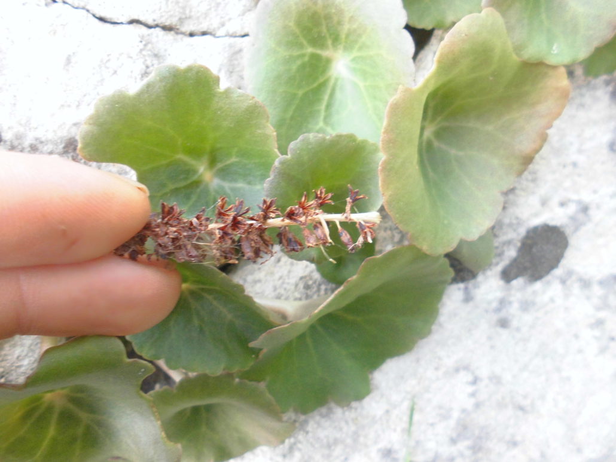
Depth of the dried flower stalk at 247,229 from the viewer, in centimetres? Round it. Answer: Approximately 17cm.
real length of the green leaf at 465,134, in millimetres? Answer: Maybe 54mm.
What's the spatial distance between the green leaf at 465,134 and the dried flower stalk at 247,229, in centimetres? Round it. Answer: Best guess: 6cm.
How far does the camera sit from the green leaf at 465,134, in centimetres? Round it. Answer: It's roughly 20cm from the lens.
